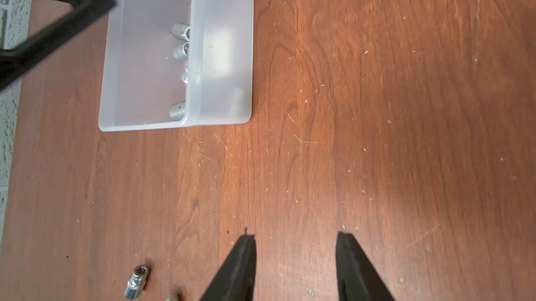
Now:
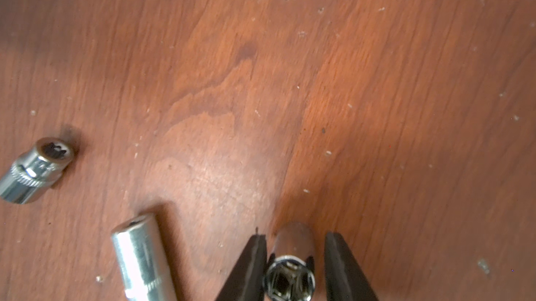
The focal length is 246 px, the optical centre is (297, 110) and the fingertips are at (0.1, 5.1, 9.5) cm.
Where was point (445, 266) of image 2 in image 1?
[293, 296]
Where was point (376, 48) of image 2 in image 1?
[237, 186]
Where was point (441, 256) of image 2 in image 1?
[289, 290]
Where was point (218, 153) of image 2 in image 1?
[194, 255]
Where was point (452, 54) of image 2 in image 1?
[263, 178]
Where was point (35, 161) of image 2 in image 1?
[134, 277]
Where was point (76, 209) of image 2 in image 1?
[153, 299]
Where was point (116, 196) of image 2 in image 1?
[165, 288]
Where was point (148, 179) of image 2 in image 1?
[174, 276]
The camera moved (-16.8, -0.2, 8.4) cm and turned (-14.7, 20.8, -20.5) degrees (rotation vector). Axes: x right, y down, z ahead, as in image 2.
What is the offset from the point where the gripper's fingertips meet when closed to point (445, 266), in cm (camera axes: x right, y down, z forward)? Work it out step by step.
Same point in image 1: (293, 296)
Lens distortion: small
Without the rotation = (293, 296) rotated by (14.7, -20.8, 20.5) degrees = (153, 199)
Parallax in x = 153 - 445 = -292 px
Pixels from centre = 153 - 297 = -144 px
Depth = (focal length × move right - pixels from centre × move ahead) / parallax = (246 × (-16.8) - (-144) × 8.4) / (-292) = (-4132.8 - (-1209.6)) / (-292) = -2923.2 / (-292) = 10.0 cm
Right of the camera ≈ 6.0 cm
Down from the camera ≈ 6.0 cm
Offset = (right, down, depth) - fingertips = (6.0, 6.0, 10.0) - (0.1, 5.1, 9.5) = (5.9, 0.9, 0.5) cm
If I closed now, would that point be between the fingertips? no
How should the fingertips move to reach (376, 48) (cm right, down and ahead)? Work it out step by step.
Same point in image 1: (237, 186)
Lens distortion: small
Without the rotation = (237, 186) rotated by (14.7, -20.8, 20.5) degrees = (118, 82)
Parallax in x = 118 - 376 = -258 px
Pixels from centre = 118 - 297 = -179 px
Depth = (focal length × move right - pixels from centre × move ahead) / parallax = (246 × (-16.8) - (-179) × 8.4) / (-258) = (-4132.8 - (-1503.6)) / (-258) = -2629.2 / (-258) = 10.2 cm
Right of the camera ≈ 3.3 cm
Down from the camera ≈ -2.4 cm
Offset = (right, down, depth) - fingertips = (3.3, -2.4, 10.2) - (0.1, 5.1, 9.5) = (3.2, -7.5, 0.7) cm
If I closed now, would that point be between the fingertips? no
